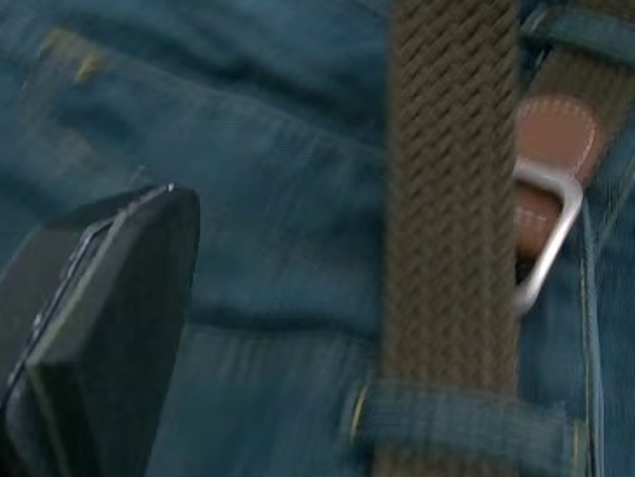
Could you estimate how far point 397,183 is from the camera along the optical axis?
0.566 ft

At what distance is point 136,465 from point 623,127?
0.172 meters

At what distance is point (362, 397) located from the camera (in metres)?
0.169

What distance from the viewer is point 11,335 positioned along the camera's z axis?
6.2 cm

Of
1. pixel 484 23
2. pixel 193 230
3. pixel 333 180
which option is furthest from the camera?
pixel 333 180

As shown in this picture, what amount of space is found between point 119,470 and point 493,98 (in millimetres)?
127

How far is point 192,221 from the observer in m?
0.101

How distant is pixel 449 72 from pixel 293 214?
2.29 inches

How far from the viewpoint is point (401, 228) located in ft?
0.563

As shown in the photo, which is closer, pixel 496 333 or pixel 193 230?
pixel 193 230

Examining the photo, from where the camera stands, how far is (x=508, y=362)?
16.4 cm

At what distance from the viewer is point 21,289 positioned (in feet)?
0.219

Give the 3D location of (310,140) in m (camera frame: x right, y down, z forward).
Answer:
(-0.002, -0.029, 0.200)

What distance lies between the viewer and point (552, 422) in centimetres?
16.4

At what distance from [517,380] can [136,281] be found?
116 millimetres

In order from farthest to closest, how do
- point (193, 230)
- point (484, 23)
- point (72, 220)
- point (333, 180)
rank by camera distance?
point (333, 180)
point (484, 23)
point (193, 230)
point (72, 220)

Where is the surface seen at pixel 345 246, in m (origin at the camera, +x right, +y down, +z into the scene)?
(0.008, 0.002, 0.190)

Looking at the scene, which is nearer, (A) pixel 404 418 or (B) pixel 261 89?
(A) pixel 404 418

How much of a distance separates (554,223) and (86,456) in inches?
5.64

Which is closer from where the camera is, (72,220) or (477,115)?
(72,220)

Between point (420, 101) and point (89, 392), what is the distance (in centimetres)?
12.5

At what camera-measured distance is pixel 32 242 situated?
0.073 meters

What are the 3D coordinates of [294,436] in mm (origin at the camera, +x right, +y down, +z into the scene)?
(-5, 47, 169)
